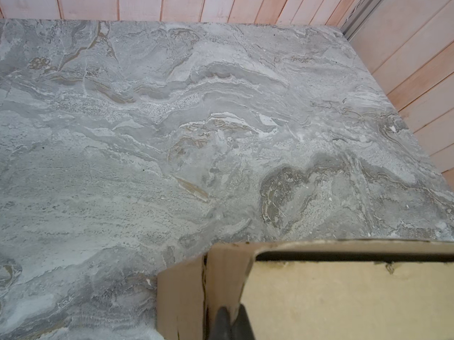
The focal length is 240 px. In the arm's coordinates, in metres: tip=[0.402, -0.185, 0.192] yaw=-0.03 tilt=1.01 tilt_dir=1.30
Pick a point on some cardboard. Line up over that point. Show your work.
Cardboard: pixel (338, 301)
Spot straight below the gripper: (164, 322)
Offset right in the picture ≈ 0.073 m
Offset up in the picture ≈ 0.008 m
Picture right, in the arm's axes = (cos(yaw), sin(yaw)) = (cos(-0.03), sin(-0.03)) = (1.000, -0.030)
Picture up, in the arm's axes = (-sin(yaw), cos(yaw)) = (0.030, 1.000)
Move = offset right × picture right + offset up × picture up = 0.073 × (1.000, -0.030) + 0.008 × (0.030, 1.000) = (0.073, 0.006) m
Target = tip + move = (0.402, -0.185) + (0.073, 0.006) = (0.475, -0.179) m
Distance to move = √(0.073² + 0.006²) = 0.073 m
Lined up already (within 0.02 m)? 0.073 ≥ 0.02, so no
